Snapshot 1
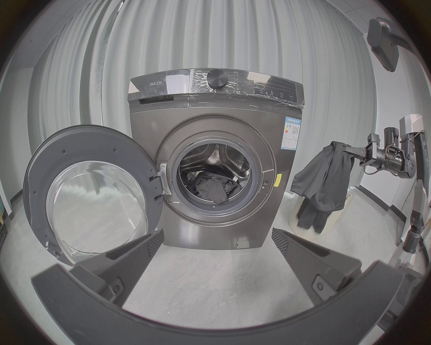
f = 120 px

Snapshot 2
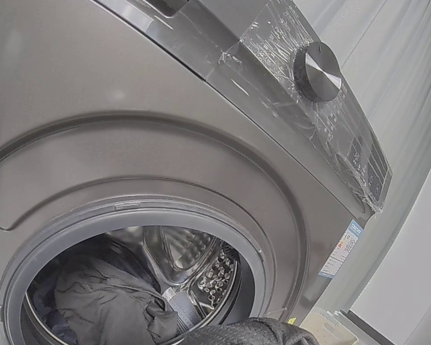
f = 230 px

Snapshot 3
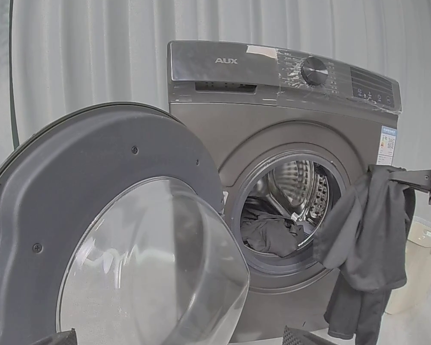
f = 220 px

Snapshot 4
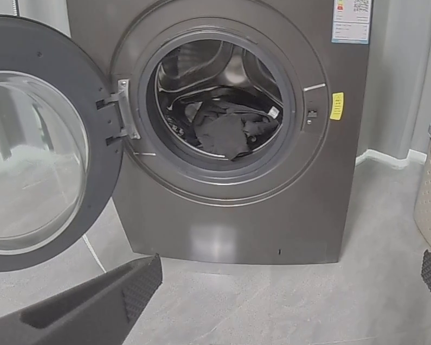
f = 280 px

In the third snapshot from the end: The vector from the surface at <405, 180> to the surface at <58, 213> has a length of 89.9 inches.
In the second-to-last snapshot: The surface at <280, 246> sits 24.2 inches from the camera.
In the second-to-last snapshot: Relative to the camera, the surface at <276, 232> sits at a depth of 25.4 inches.
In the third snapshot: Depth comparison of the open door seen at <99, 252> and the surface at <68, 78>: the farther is the surface at <68, 78>.
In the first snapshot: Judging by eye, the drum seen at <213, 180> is 23.6 inches from the camera.
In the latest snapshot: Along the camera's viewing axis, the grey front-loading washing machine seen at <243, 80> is 30.7 inches out.
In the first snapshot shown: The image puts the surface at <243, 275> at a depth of 18.2 inches.
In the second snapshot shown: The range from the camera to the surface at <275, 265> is 11.4 inches.
